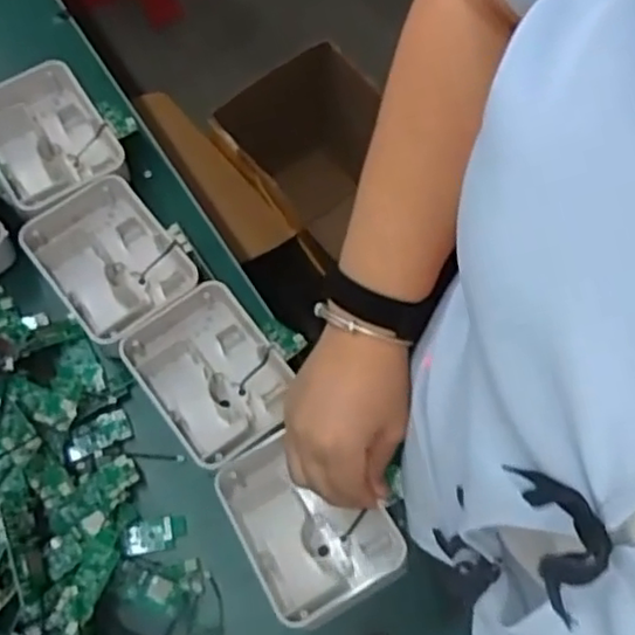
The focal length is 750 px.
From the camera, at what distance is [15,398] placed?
55.2 cm

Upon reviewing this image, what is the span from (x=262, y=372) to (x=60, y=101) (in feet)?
1.014

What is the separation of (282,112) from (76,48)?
0.537 meters

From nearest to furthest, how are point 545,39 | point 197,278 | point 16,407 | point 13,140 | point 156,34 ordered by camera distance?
point 545,39 → point 16,407 → point 197,278 → point 13,140 → point 156,34

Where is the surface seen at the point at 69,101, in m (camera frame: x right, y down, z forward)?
(-0.221, -0.193, 0.670)

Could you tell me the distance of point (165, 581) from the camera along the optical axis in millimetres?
537

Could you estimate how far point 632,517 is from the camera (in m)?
0.209

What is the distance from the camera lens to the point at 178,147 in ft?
3.685

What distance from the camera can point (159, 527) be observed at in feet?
1.846

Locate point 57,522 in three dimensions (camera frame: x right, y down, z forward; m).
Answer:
(-0.187, 0.147, 0.540)

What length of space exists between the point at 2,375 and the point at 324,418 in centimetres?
26.3

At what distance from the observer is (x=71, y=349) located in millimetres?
604

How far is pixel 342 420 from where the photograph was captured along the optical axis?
0.462 meters

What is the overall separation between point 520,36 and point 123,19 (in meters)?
1.425

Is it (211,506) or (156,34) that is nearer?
(211,506)

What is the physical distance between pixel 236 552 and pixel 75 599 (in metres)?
0.118

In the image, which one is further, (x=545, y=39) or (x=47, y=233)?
(x=47, y=233)

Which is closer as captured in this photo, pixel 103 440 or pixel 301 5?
pixel 103 440

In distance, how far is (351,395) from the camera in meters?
0.465

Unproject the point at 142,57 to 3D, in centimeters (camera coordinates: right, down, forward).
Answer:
(-36.0, -53.2, 154.2)

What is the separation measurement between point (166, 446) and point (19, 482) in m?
0.111

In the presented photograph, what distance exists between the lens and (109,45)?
148.6 cm

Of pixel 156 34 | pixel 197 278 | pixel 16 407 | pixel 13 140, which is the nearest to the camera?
pixel 16 407
